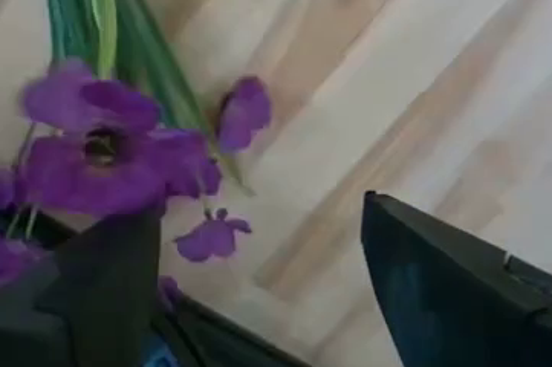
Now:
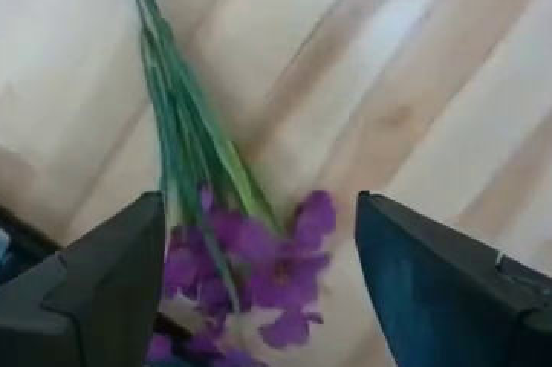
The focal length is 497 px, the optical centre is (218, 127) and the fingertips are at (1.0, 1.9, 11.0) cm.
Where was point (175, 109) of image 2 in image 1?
out of view
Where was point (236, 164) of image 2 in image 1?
[155, 48]
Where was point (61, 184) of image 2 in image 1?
out of view
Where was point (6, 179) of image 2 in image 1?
out of view
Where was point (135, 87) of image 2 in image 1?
out of view
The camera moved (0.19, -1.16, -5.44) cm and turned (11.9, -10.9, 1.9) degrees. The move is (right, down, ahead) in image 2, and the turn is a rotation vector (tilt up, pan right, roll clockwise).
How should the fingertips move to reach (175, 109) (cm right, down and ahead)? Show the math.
Same point in image 1: out of view, so can't triangulate
Estimated depth ≈ 27.4 cm
Right of the camera = (x - centre x) · depth / focal length = (175 - 218) · 27.4 / 497 = -2.4 cm
Down from the camera = (y - centre y) · depth / focal length = (109 - 127) · 27.4 / 497 = -1.0 cm
From the fingertips = (right, down, depth) - fingertips = (-2.4, -1.0, 27.4) - (1.0, 1.9, 11.0) = (-3.4, -2.9, 16.4) cm
Between the fingers? no
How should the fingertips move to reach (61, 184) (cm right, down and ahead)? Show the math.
Same point in image 1: out of view, so can't triangulate
Estimated depth ≈ 29.8 cm
Right of the camera = (x - centre x) · depth / focal length = (61 - 218) · 29.8 / 497 = -9.4 cm
Down from the camera = (y - centre y) · depth / focal length = (184 - 127) · 29.8 / 497 = 3.4 cm
From the fingertips = (right, down, depth) - fingertips = (-9.4, 3.4, 29.8) - (1.0, 1.9, 11.0) = (-10.4, 1.5, 18.8) cm
Between the fingers? no
